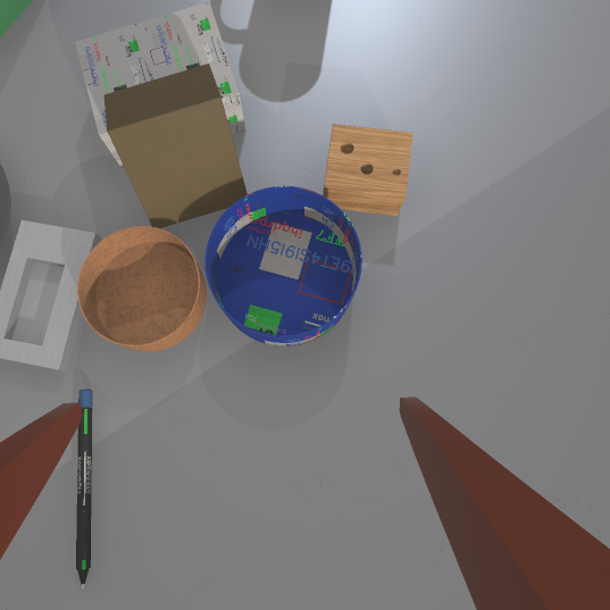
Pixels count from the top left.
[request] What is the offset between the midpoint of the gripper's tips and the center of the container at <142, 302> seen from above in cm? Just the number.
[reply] 13.8
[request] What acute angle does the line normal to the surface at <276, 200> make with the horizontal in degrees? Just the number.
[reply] 1
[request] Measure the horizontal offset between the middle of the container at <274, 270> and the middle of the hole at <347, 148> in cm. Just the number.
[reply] 10.2
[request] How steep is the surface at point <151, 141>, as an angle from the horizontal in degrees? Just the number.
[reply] 63
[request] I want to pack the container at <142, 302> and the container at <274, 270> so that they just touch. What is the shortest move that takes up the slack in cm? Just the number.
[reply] 0.6
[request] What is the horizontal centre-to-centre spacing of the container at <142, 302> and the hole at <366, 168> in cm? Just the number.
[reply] 18.8
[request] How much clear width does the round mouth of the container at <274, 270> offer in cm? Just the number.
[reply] 10.7
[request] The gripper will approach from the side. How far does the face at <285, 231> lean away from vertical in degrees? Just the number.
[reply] 90
